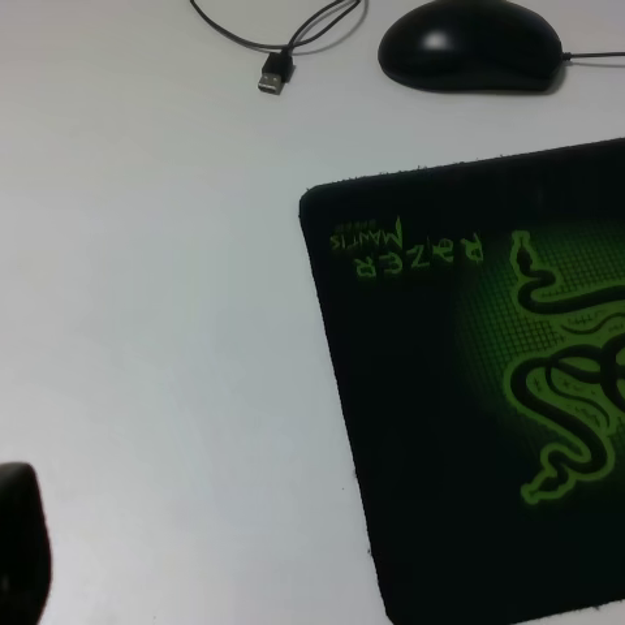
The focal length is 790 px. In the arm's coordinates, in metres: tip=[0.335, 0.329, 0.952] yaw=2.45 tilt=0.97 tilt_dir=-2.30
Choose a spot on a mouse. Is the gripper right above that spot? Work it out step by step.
Mouse: at (472, 44)
Where the gripper would land: below the image
Error right in the image ≈ 0.089 m
Error up in the image ≈ 0.345 m
Image right, in the arm's axes = (cos(yaw), sin(yaw)) = (cos(2.45), sin(2.45)) = (-0.770, 0.638)
Image up, in the arm's axes = (-sin(yaw), cos(yaw)) = (-0.638, -0.770)
Move = error right × image right + error up × image up = 0.089 × (-0.770, 0.638) + 0.345 × (-0.638, -0.770) = (-0.289, -0.209) m
New position = tip + move = (0.335, 0.329) + (-0.289, -0.209) = (0.046, 0.120) m
Distance to move = √((-0.289)² + (-0.209)²) = 0.357 m
Lined up (within 0.02 m)? 0.357 ≥ 0.02, so no
